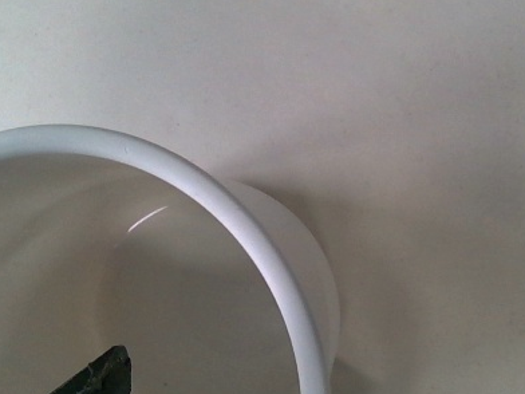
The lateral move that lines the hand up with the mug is 0.073 meters left.
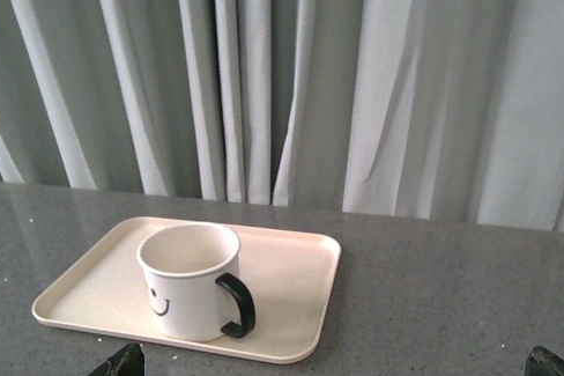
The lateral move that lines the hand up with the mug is 0.096 meters left.
